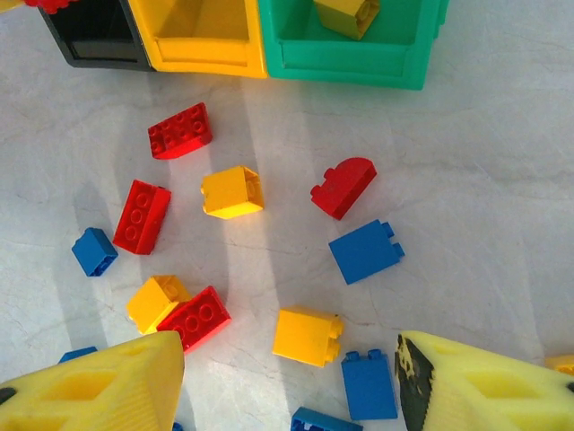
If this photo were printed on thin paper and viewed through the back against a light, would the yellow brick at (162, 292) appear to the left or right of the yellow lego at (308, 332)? right
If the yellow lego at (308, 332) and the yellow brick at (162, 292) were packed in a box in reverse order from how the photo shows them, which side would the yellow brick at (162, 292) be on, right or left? right
